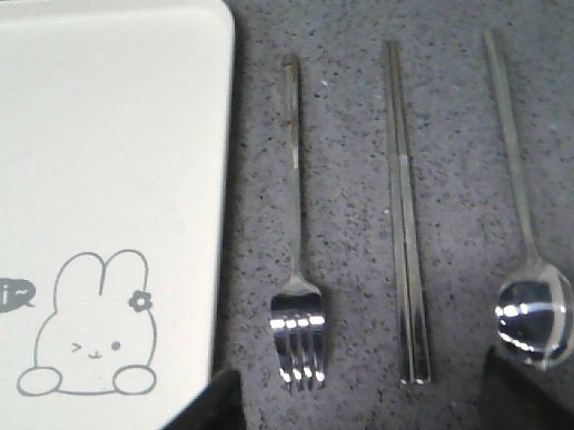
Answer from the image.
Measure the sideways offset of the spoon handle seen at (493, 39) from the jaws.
Something like 7.3 cm to the right.

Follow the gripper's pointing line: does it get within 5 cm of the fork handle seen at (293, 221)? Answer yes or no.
yes

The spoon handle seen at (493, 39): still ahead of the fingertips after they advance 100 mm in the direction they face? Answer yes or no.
yes

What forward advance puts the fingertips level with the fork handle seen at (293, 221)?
That'd be 17.0 cm.

